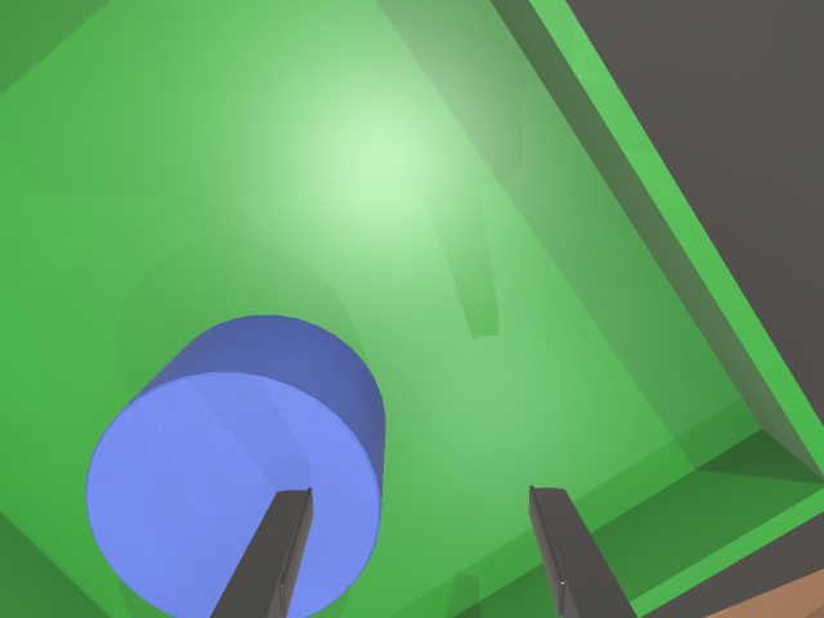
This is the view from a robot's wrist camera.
the cylinder lateral side relative to the gripper - Left
point x=290, y=309 lateral side relative to the gripper - Left
point x=684, y=358 lateral side relative to the gripper - Right
point x=645, y=586 lateral side relative to the gripper - Right
claw alignment to the tray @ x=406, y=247 - Left 0.3 cm and up 4.2 cm
jaw tips to the tray forward along the gripper's axis - 4.6 cm
